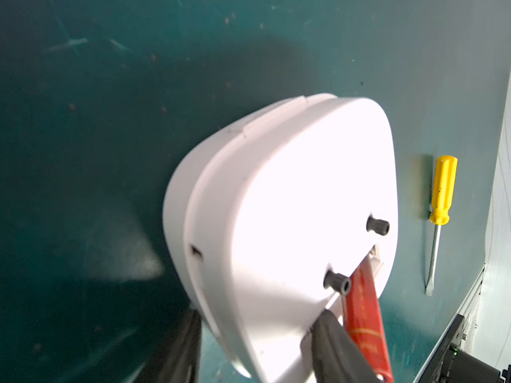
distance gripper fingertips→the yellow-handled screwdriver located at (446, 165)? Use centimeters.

About 24.2 centimeters

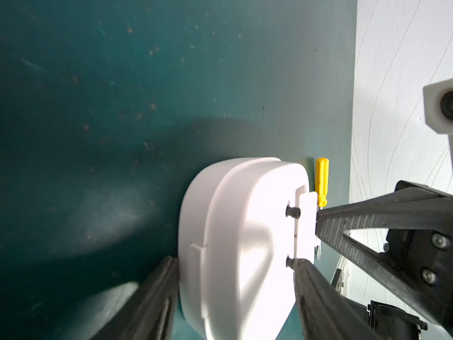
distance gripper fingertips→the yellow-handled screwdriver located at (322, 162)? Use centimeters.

About 21.4 centimeters

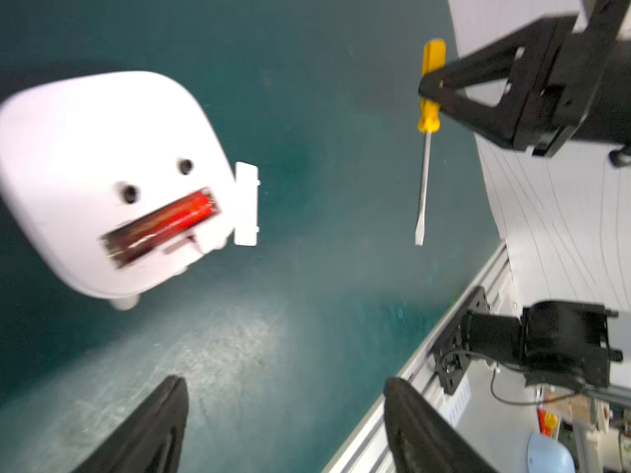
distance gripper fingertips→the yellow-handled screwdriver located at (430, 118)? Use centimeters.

About 23.8 centimeters

